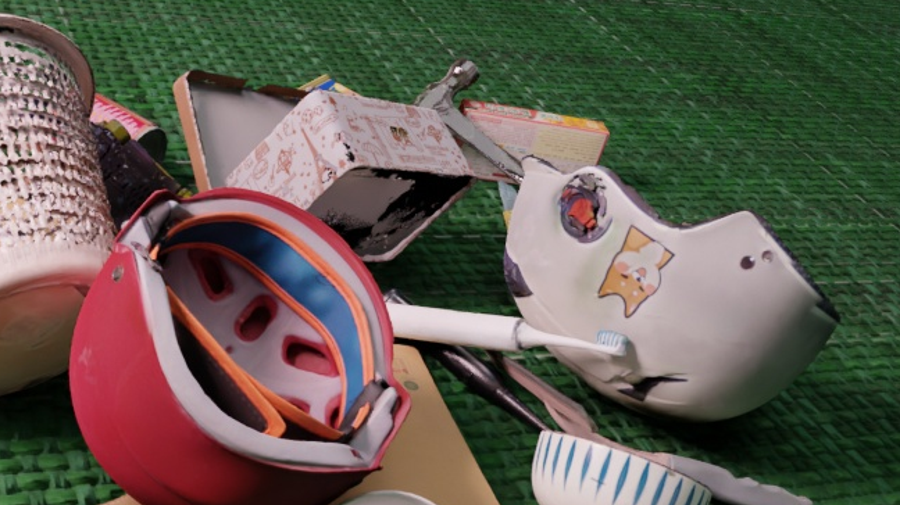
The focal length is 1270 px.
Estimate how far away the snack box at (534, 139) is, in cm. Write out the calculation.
Opposite edges: (456, 142), (598, 162)
Physical span across the view ≈ 14.7 cm
Span in the image = sqrt((598 - 456)^2 + (162 - 142)^2) = 143 px
Depth = focal length * physical span / span in the image = 1270 * 14.7 / 143 = 130.6 cm
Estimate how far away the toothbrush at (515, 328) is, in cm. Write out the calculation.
Opposite edges: (390, 319), (627, 350)
Physical span across the view ≈ 18.1 cm
Span in the image = sqrt((627 - 390)^2 + (350 - 319)^2) = 239 px
Depth = focal length * physical span / span in the image = 1270 * 18.1 / 239 = 96.2 cm
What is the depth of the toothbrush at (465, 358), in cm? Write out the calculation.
Opposite edges: (385, 296), (552, 429)
Physical span across the view ≈ 16.6 cm
Span in the image = sqrt((552 - 385)^2 + (429 - 296)^2) = 213 px
Depth = focal length * physical span / span in the image = 1270 * 16.6 / 213 = 99.0 cm
